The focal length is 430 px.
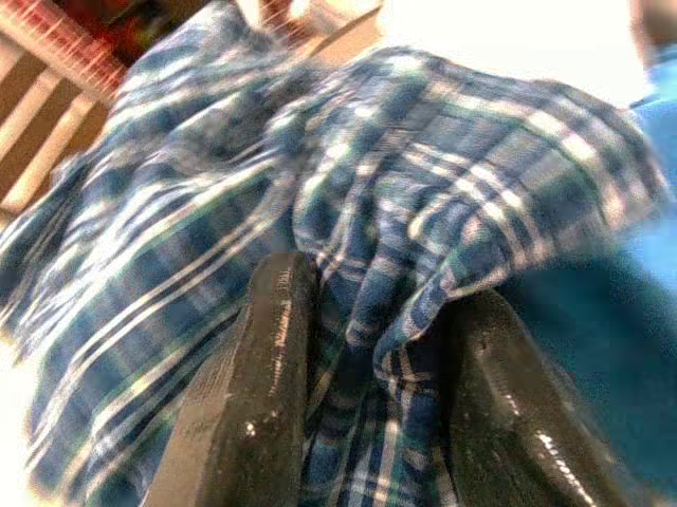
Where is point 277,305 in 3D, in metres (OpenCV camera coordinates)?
(-0.011, 0.009, 0.071)

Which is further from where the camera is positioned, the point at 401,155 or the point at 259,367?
the point at 401,155

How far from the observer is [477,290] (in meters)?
0.073

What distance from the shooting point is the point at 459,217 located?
2.72 inches

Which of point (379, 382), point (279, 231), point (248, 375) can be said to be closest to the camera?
point (248, 375)

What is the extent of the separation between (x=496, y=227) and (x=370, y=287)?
0.024 meters

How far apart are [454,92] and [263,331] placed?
2.46 inches

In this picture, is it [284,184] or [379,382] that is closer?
[379,382]

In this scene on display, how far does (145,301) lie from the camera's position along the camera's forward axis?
10.2 cm

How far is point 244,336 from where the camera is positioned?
0.065 metres

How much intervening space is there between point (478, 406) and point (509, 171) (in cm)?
4.0

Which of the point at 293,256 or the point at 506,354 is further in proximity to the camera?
the point at 293,256

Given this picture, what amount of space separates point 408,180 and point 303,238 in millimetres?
28

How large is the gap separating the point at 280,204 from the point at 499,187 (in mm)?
54

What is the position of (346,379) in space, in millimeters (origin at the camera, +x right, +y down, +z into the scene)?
(1, 27, 90)

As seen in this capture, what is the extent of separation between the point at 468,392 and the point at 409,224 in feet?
0.096

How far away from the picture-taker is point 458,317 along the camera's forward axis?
70 mm

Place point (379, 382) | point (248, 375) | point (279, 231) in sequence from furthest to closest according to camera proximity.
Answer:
point (279, 231) > point (379, 382) > point (248, 375)

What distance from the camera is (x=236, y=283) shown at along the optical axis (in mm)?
101

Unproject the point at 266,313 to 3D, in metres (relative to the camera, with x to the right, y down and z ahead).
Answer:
(-0.012, 0.010, 0.070)

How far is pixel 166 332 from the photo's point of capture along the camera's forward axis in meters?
0.096

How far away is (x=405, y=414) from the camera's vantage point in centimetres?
8.7

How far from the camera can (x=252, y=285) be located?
0.077 meters
